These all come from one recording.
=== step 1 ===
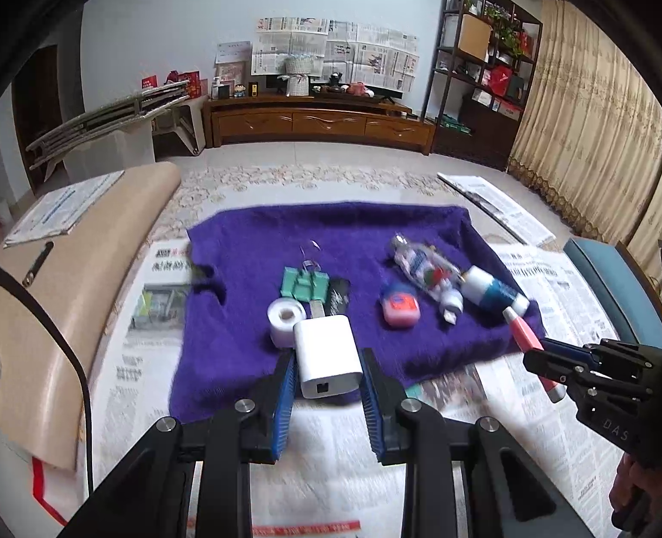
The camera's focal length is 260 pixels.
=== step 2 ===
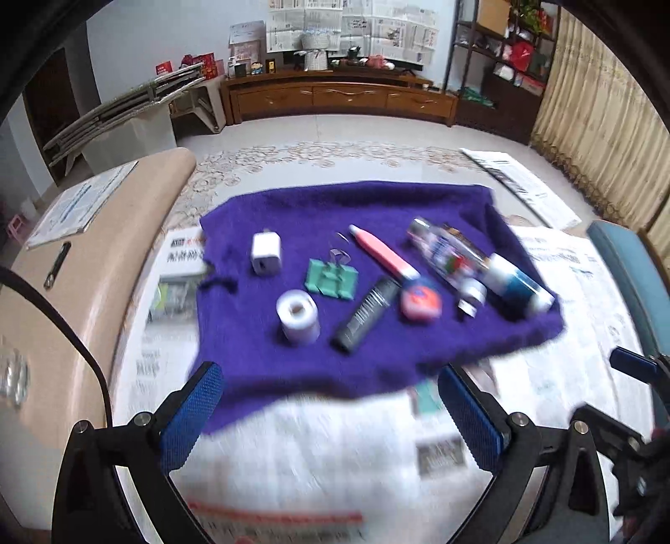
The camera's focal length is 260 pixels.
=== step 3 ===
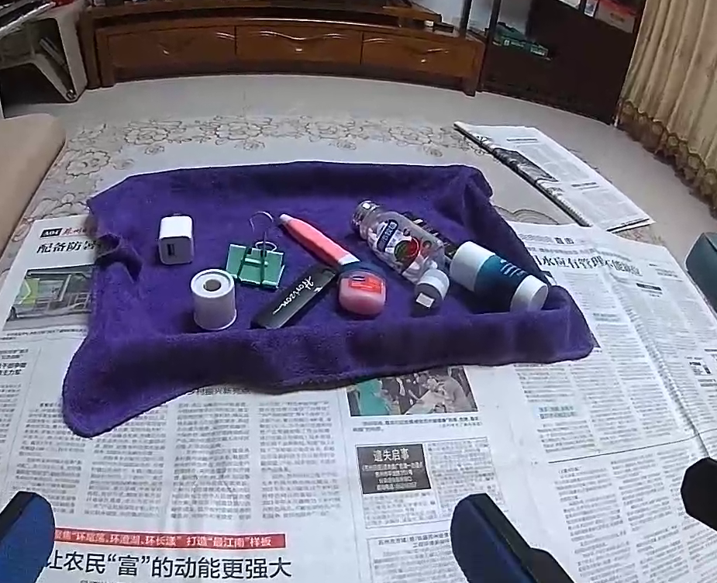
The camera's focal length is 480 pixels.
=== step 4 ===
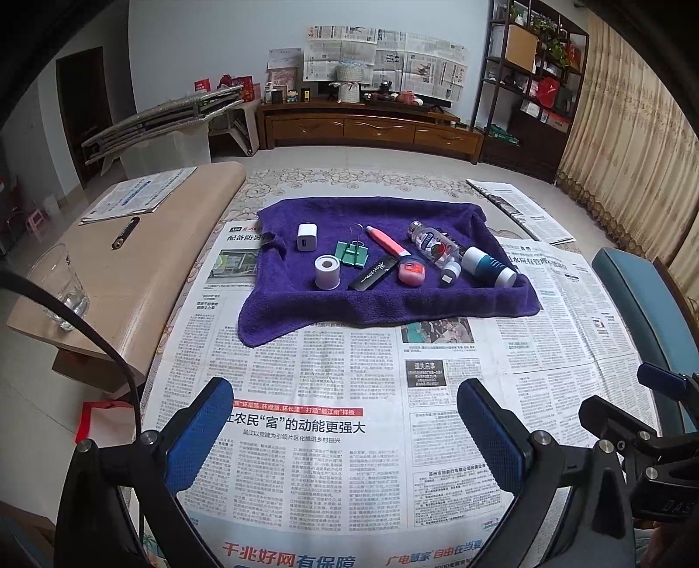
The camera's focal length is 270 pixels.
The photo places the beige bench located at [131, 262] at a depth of 287 millimeters.
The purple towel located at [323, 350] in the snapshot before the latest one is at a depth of 285 millimeters.
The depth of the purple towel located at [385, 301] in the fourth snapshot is 278 millimeters.
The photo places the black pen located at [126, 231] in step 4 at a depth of 318 millimeters.
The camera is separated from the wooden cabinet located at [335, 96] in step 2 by 1496 millimeters.
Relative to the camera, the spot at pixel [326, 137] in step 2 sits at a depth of 1383 millimeters.
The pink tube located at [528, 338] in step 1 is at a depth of 151 millimeters.
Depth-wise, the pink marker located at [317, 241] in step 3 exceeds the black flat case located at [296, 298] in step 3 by 51 millimeters.
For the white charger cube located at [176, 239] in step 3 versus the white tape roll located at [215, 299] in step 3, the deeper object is the white charger cube.
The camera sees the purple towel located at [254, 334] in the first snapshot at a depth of 213 millimeters.
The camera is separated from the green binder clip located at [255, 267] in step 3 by 348 millimeters.
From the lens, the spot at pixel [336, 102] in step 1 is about 1691 millimeters away.
